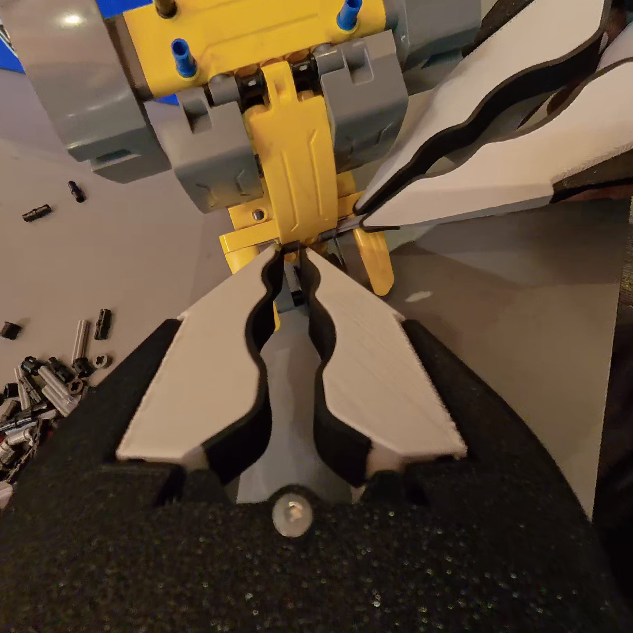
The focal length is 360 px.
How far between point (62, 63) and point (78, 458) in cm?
9.6

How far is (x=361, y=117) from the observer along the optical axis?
104 millimetres

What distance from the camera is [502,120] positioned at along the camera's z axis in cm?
14.3

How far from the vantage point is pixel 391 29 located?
0.339ft

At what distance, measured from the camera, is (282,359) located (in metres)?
0.173

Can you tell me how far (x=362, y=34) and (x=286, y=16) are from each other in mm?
23

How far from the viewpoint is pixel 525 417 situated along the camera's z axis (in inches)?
6.31

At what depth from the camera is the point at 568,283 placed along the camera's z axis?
0.181m

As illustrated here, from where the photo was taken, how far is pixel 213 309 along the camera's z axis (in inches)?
3.84

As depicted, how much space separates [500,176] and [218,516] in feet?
0.411

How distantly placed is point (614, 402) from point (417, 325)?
0.794 ft

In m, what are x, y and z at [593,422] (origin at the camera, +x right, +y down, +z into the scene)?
(0.113, 0.042, 0.159)

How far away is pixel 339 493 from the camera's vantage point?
6.01 inches

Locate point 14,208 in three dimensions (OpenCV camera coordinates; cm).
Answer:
(-19.6, -7.1, 21.3)

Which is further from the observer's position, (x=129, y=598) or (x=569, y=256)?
(x=569, y=256)

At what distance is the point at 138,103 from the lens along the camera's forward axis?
91 millimetres

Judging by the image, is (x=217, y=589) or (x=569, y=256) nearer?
(x=217, y=589)

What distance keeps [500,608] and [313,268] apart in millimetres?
91

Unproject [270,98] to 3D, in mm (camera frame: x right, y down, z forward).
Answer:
(-14, -65, 100)

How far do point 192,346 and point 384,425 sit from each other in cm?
4.8
